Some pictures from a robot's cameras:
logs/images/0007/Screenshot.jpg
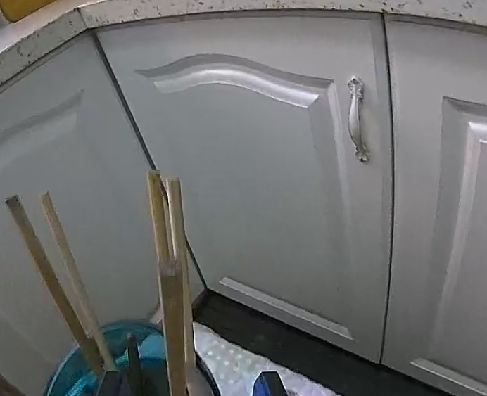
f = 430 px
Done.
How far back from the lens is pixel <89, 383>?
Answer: ~0.250 metres
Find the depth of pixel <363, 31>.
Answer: ~0.409 metres
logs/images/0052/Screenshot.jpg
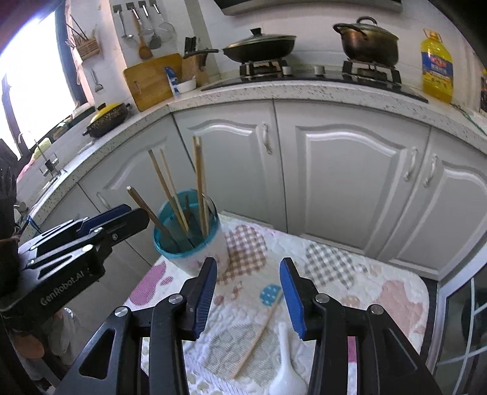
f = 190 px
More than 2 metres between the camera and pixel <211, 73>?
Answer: No
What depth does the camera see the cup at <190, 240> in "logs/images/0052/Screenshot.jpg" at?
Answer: ~0.327 metres
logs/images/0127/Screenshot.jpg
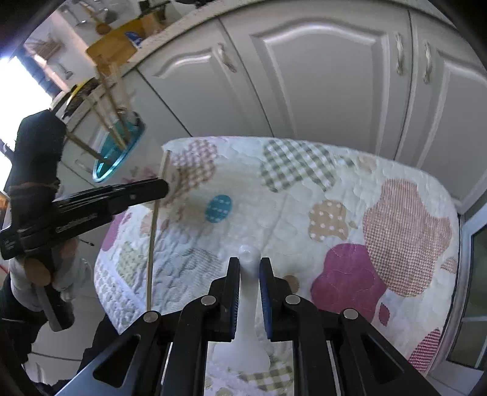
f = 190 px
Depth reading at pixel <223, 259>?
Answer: ~0.215 metres
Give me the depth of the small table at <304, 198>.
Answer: ~0.210 metres
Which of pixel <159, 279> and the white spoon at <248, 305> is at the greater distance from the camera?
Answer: Pixel <159, 279>
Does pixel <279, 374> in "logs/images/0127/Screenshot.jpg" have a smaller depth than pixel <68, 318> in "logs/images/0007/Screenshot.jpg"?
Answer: Yes
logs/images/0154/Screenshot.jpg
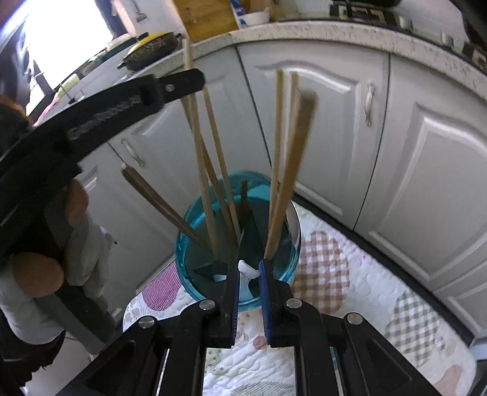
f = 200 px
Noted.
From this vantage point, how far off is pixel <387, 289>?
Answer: ~0.194 metres
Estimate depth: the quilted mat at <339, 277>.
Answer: ~0.229 metres
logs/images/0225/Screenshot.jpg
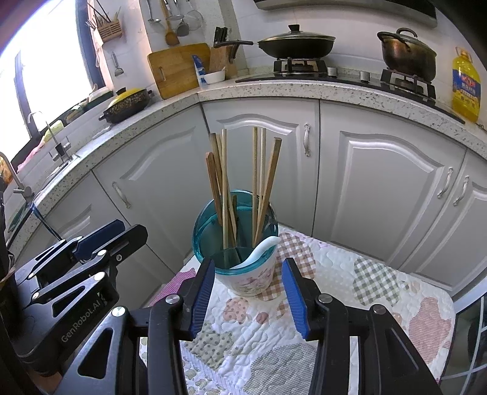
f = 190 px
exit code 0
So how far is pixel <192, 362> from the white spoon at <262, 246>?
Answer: ~0.234 metres
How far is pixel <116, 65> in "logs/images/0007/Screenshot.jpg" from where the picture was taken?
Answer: ~0.668 metres
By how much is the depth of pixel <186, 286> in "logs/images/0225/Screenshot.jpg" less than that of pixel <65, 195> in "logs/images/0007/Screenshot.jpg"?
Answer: 0.576 metres
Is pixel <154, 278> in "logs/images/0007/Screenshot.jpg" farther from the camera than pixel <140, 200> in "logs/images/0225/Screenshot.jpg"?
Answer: Yes
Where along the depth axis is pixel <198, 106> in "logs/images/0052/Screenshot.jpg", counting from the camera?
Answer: ~0.580 metres
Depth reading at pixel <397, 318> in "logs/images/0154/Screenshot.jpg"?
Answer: ~0.162 metres
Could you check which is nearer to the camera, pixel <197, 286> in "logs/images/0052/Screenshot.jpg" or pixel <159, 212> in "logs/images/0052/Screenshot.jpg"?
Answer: Pixel <197, 286> in "logs/images/0052/Screenshot.jpg"
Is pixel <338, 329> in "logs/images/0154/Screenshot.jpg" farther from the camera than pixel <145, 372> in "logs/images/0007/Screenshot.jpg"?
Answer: No
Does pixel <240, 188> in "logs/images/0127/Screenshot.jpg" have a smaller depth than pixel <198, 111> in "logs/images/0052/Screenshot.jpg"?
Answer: Yes
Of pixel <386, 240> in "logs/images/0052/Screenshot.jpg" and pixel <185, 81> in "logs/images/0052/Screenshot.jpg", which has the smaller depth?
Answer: Pixel <386, 240> in "logs/images/0052/Screenshot.jpg"
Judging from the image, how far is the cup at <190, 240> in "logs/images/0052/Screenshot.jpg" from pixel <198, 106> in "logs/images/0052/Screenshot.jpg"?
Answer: ~0.513 metres
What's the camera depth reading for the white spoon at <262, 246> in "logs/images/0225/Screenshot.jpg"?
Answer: ~0.225 metres
